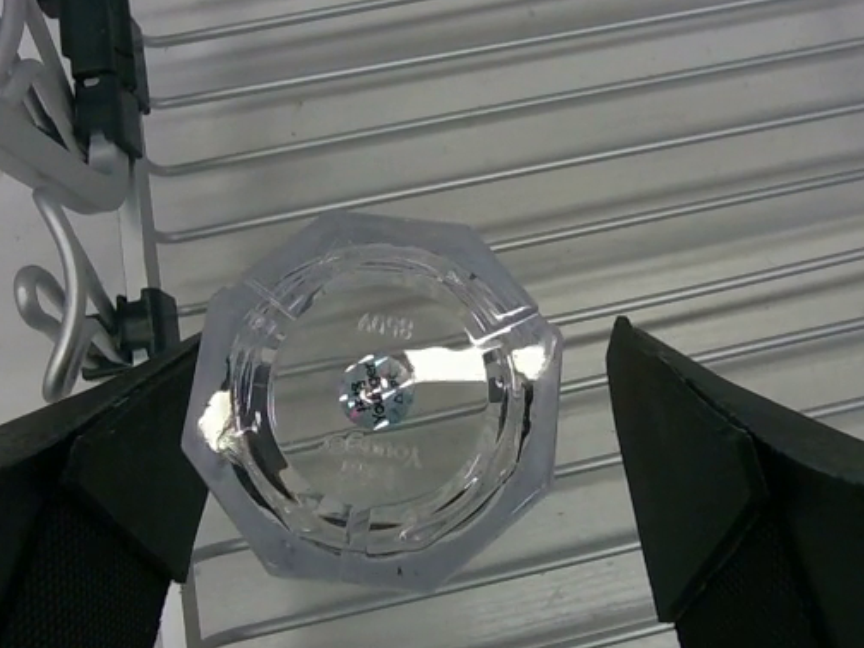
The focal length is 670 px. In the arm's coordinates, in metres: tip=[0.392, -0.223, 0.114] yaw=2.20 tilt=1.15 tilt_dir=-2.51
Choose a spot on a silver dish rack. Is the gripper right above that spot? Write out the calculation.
Silver dish rack: at (691, 78)
Going straight down, the gripper lands at: (416, 381)
Gap right in the picture ≈ 0.109 m
Gap up in the picture ≈ 0.140 m
Picture right, in the arm's axes = (cos(yaw), sin(yaw)) = (cos(2.20), sin(2.20)) = (-0.589, 0.808)
Picture up, in the arm's axes = (-sin(yaw), cos(yaw)) = (-0.808, -0.589)
Move = gap right * picture right + gap up * picture up = 0.109 * (-0.589, 0.808) + 0.140 * (-0.808, -0.589) = (-0.177, 0.006) m
Goal = tip + move = (0.392, -0.223) + (-0.177, 0.006) = (0.215, -0.217) m
Length of the move = sqrt((-0.177)^2 + 0.006^2) = 0.177 m
Lined up (within 0.02 m)? 0.177 >= 0.02, so no
